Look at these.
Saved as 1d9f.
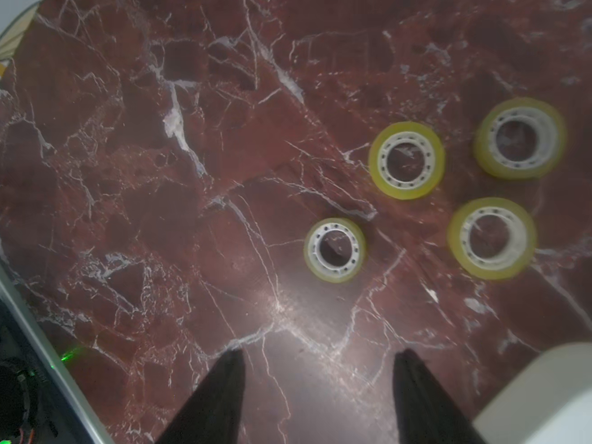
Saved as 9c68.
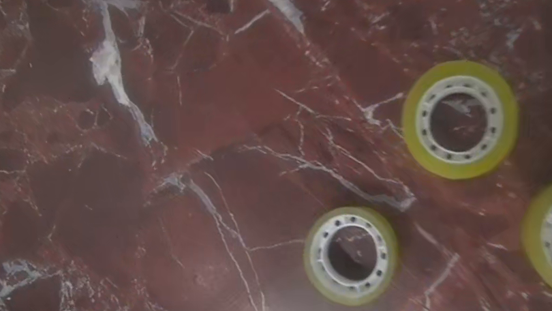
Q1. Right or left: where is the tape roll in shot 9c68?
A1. Right.

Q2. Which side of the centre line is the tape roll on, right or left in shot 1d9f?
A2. Right.

